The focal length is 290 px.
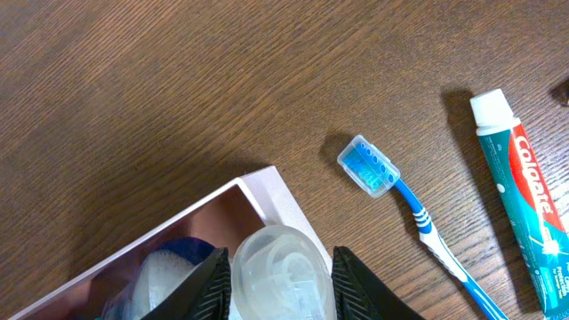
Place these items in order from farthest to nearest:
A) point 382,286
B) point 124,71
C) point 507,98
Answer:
1. point 124,71
2. point 507,98
3. point 382,286

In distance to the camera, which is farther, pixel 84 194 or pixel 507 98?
pixel 84 194

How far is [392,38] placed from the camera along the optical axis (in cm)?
18.7

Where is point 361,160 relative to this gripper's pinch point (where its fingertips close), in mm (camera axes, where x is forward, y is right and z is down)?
(82, 48, -34)

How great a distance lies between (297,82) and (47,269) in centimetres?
23.7

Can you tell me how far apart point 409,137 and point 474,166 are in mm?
45

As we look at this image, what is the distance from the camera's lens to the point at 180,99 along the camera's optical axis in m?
0.204

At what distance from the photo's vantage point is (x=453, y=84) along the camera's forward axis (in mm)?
183

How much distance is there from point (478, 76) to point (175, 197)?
0.218m

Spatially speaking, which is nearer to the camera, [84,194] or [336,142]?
[336,142]

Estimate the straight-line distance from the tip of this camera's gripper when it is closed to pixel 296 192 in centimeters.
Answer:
10.3

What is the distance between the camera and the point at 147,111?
8.16 inches

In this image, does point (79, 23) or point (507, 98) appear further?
point (79, 23)

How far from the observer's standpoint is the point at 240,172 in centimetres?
20.1

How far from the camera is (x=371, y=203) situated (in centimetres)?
19.2

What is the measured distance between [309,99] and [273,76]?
3.0 cm

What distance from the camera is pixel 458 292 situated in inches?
7.36

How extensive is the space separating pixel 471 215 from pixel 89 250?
0.272m

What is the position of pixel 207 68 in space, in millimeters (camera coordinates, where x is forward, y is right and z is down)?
(201, -54, -65)

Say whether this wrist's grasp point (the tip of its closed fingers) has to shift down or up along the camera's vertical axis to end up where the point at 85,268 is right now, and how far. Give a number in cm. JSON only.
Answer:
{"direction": "down", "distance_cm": 4.8}

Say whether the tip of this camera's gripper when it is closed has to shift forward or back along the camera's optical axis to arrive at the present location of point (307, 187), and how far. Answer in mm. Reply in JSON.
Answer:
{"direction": "forward", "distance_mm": 101}

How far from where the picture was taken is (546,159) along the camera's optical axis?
7.02 inches

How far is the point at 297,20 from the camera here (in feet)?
0.634

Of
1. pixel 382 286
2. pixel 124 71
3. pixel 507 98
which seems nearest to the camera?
pixel 382 286

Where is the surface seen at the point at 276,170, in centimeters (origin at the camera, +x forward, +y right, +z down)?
(19.7, -0.6, 0.7)

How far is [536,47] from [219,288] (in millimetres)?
226

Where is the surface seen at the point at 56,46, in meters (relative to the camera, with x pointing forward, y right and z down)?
(0.214, -0.171, -0.085)
